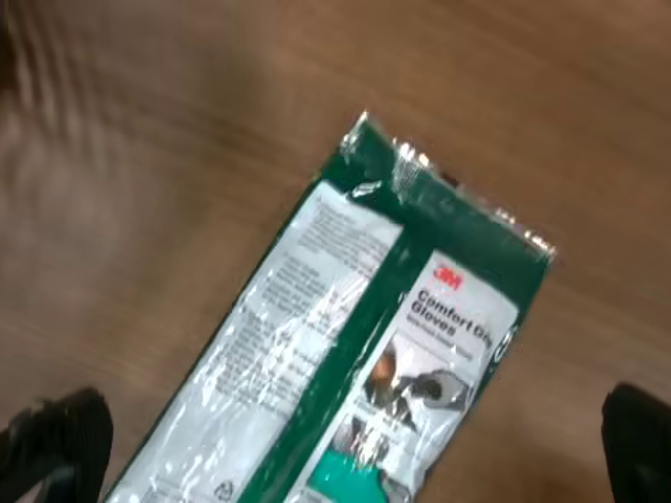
how much do we shift the wrist sideways to center the fingers on the package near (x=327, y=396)
[m]
left 0.019 m
remaining gripper advance to the package (m)?
0.100 m
